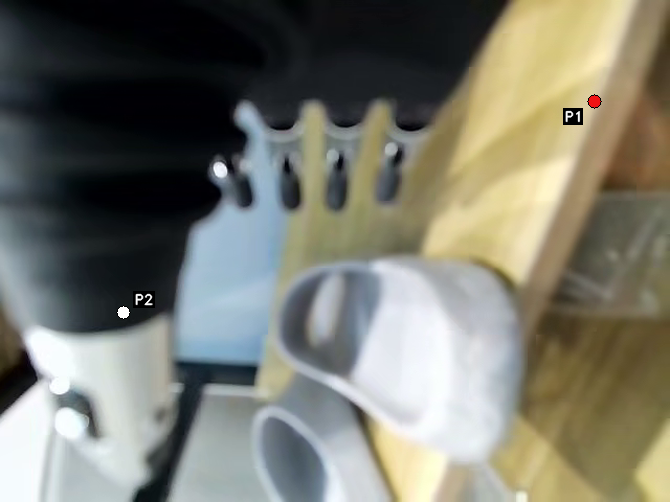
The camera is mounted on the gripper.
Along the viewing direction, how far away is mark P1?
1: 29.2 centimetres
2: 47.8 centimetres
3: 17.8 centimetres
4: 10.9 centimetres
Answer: 4
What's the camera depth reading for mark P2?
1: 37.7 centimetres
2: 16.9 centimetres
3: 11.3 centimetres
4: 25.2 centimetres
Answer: 3
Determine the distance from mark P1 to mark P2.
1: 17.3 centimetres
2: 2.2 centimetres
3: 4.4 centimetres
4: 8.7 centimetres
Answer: 1
